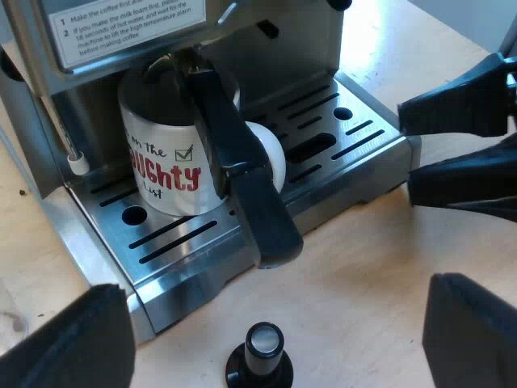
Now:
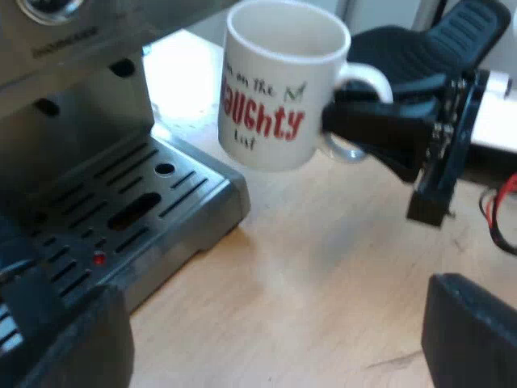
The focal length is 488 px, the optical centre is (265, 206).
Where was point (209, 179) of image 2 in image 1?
[385, 131]
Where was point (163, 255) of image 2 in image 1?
[329, 196]
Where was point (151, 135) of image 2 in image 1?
[334, 78]
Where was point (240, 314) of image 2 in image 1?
[389, 272]
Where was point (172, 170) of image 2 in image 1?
[350, 115]
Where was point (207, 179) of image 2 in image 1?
[382, 131]
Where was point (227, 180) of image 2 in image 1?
[402, 137]
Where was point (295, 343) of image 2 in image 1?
hidden
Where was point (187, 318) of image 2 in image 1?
[337, 262]
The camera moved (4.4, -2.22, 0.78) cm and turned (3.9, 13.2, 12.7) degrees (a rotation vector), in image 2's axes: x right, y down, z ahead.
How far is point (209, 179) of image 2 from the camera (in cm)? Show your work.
In image 1: (385, 131)
Lens distortion: small
With the camera's turn undone = (385, 131) rotated by (-3.9, -13.2, -12.7) degrees = (256, 155)
Shift in x = 256 - 209 = 47 px
Pixels from centre = 256 - 265 = -9 px
Depth = (focal length * move right - pixels from centre * move ahead) / shift = (488 * 4.4 - (-9) * 0.78) / 47 = (2147.2 - (-7.02)) / 47 = 2154.22 / 47 = 45.8 cm
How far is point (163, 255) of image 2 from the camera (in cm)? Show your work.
In image 1: (329, 196)
Lens distortion: small
With the camera's turn undone = (329, 196) rotated by (-3.9, -13.2, -12.7) degrees = (217, 228)
Shift in x = 217 - 163 = 54 px
Pixels from centre = 217 - 265 = -48 px
Depth = (focal length * move right - pixels from centre * move ahead) / shift = (488 * 4.4 - (-48) * 0.78) / 54 = (2147.2 - (-37.44)) / 54 = 2184.64 / 54 = 40.5 cm
